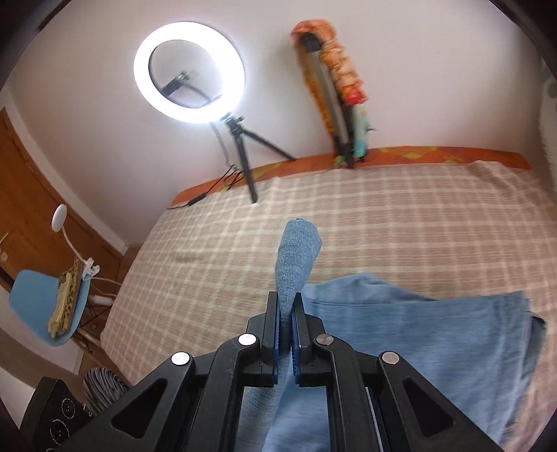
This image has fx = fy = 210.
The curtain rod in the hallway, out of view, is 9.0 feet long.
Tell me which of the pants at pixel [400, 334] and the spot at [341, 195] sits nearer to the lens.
The pants at pixel [400, 334]

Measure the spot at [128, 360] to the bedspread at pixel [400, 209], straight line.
0.631 meters

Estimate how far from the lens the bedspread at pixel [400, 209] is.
0.317 meters

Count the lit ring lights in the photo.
There is one lit ring light.

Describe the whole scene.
A bed with a beige plaid cover fills most of the view, and a blue garment lies on it beneath a black gripper. A glowing ring light on a tripod stands near the pale wall at the far end, beside an upright object with orange fabric on it. To the left, there is a blue chair on the floor near a brown wooden door.

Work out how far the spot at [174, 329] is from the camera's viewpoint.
0.344 meters

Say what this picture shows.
A black gripper reaches over a plaid-covered bed with a blue garment spread on it and a lit ring light standing at the far end.

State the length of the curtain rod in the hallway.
The curtain rod in the hallway is 9.0 feet long.

